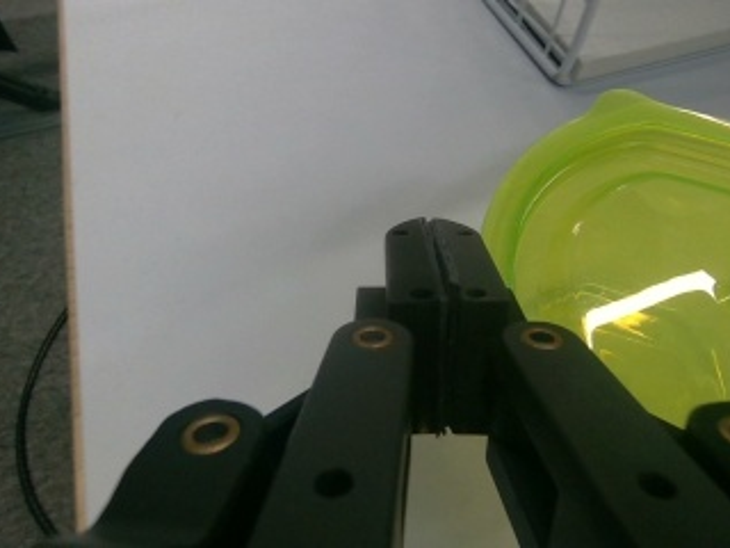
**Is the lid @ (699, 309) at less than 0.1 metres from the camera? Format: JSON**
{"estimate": false}

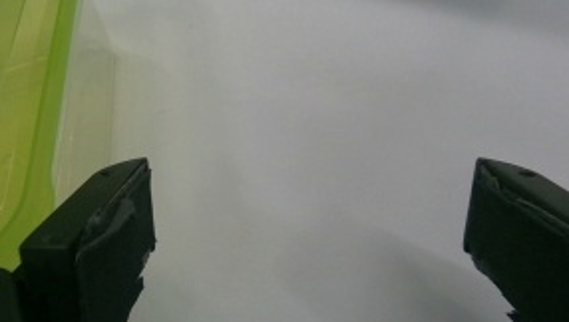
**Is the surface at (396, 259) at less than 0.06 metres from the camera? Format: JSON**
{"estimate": false}

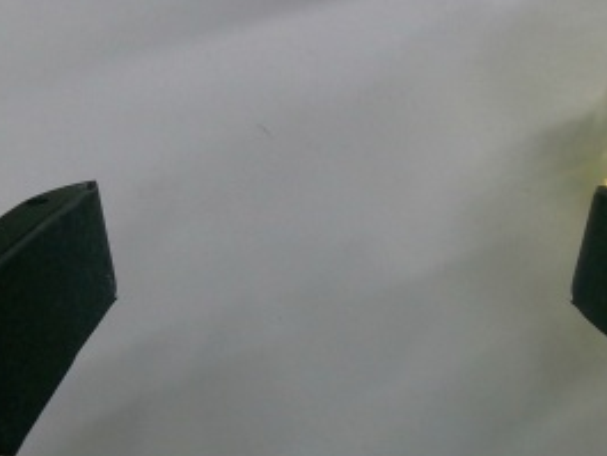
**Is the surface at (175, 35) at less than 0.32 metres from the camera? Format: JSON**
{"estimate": true}

